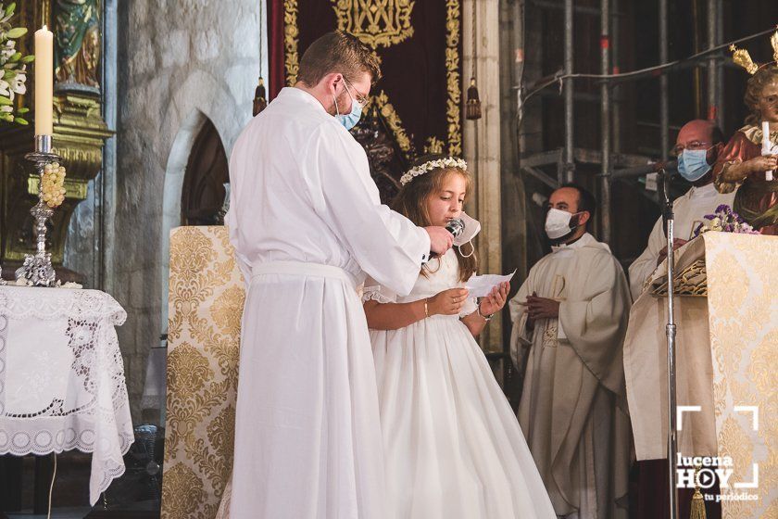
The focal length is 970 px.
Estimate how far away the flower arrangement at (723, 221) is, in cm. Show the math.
Edges: (694, 233), (760, 232)
Actual size: about 25.8 cm
Size in the image = sqrt((760 - 694)^2 + (233 - 232)^2) = 66 px
Depth = focal length * actual size / size in the image = 970 * 25.8 / 66 = 379.2 cm
